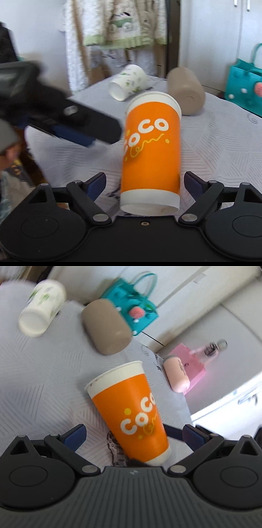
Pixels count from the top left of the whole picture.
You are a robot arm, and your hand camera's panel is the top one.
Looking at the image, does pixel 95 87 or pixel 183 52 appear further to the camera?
pixel 183 52

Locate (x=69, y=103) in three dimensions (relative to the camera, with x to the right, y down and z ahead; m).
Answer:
(-0.039, -0.018, 0.089)

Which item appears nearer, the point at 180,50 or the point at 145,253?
the point at 145,253

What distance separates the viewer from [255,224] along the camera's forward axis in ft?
0.12

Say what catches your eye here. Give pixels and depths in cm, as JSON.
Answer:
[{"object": "orange paper cup", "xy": [152, 152], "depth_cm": 11.4}]

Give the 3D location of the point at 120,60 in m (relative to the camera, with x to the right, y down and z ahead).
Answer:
(-0.108, -0.623, 1.230)

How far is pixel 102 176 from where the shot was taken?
11.6 centimetres

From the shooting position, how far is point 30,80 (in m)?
0.07

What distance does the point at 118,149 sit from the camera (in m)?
0.24

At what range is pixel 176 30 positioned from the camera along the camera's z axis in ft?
2.50

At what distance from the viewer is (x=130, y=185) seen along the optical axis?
108mm

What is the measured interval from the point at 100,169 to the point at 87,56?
0.88 m

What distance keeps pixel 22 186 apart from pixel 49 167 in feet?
2.71

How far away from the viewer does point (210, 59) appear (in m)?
0.71

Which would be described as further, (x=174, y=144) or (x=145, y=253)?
(x=174, y=144)

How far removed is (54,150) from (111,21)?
2.113ft

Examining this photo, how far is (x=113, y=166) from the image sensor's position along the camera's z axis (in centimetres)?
21.1

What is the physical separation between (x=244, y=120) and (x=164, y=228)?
339 mm
